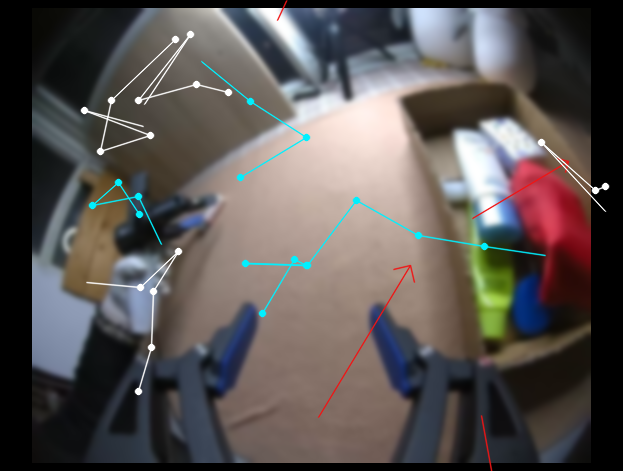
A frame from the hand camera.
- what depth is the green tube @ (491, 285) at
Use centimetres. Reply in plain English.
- Estimated at 12.0 centimetres.
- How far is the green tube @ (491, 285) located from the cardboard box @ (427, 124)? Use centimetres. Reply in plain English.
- 19.3 centimetres or so.
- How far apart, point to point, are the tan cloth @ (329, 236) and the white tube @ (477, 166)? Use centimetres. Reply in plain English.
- That's roughly 17.2 centimetres.
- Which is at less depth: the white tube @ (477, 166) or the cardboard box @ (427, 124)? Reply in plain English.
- Pretty sure it's the white tube.
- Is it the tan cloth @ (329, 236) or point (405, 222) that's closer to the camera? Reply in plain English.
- The nearer one is point (405, 222).
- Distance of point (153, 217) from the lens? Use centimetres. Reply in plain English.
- Maybe 23.6 centimetres.
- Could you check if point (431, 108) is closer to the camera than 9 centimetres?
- No.
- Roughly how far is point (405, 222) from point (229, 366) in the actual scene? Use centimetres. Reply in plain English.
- roughly 19.3 centimetres
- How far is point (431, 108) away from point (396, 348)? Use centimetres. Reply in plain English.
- roughly 24.8 centimetres
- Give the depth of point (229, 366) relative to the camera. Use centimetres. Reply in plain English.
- Approximately 7.2 centimetres.
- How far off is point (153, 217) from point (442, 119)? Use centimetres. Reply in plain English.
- Roughly 39.2 centimetres.
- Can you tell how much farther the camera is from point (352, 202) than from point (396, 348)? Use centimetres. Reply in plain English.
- Something like 16.3 centimetres.
